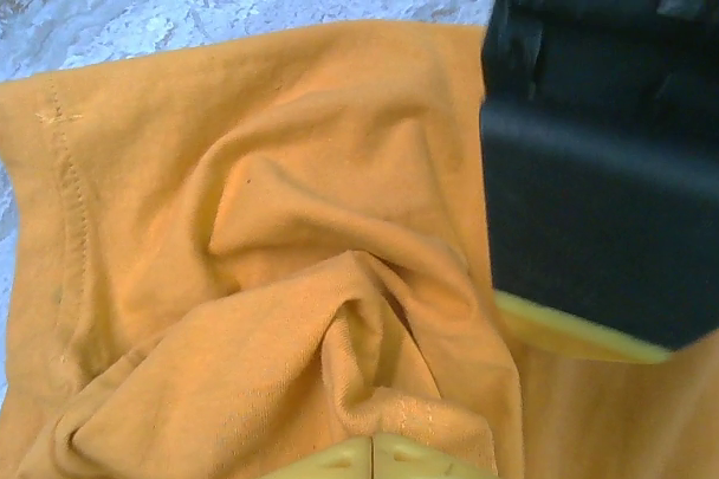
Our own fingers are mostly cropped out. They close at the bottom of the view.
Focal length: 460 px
From the end effector fingertips to the fabric located at (253, 272) it is 0.087 meters.
